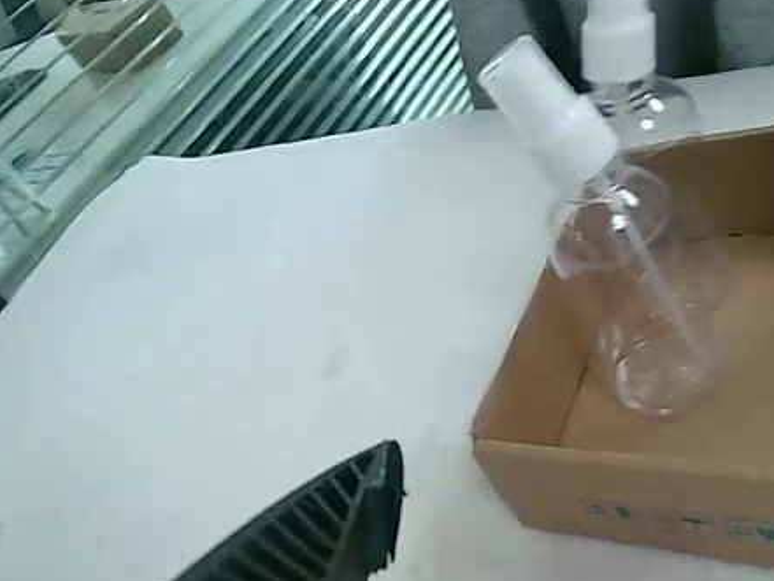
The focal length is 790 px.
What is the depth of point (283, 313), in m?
0.451
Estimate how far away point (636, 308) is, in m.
0.265
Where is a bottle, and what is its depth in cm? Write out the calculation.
Location: (627, 260)
Edge pixels: (554, 246), (669, 194)
Apparent span = √((669 − 554)² + (246 − 194)²) = 126 px
Actual span ≈ 3.9 cm
Depth = focal length × actual span ÷ apparent span = 790 × 3.9 ÷ 126 = 24.5 cm
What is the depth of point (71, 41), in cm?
73.2
